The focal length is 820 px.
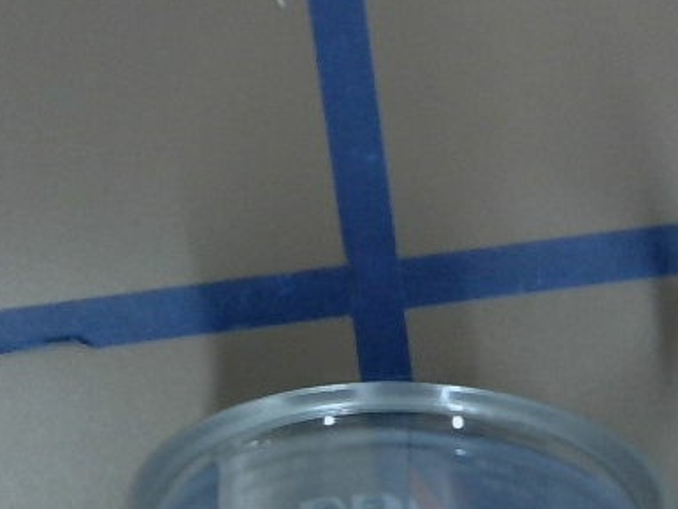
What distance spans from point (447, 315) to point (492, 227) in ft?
0.063

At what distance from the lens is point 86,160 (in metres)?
0.154

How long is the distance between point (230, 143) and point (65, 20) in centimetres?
3.7

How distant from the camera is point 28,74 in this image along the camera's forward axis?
0.151m

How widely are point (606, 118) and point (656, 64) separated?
0.044ft

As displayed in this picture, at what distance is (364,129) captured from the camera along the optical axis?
0.153 m

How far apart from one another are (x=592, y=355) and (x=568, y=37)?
0.062 m

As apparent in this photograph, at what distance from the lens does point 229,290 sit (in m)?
0.158

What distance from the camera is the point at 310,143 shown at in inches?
6.04

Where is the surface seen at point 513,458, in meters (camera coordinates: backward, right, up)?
(-0.152, 0.033, -0.038)

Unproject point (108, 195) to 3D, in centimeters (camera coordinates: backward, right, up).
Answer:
(-15.5, -4.4, 1.1)

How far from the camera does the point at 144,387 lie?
0.529ft

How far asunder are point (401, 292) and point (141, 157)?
0.056 meters

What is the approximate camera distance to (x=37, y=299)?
15.8 cm

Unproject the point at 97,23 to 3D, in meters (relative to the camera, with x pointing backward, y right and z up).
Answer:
(-0.149, -0.044, 0.042)

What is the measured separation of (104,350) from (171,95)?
0.051 metres

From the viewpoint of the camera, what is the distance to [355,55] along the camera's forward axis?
0.151 metres

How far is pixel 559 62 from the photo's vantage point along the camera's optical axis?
15.2 cm
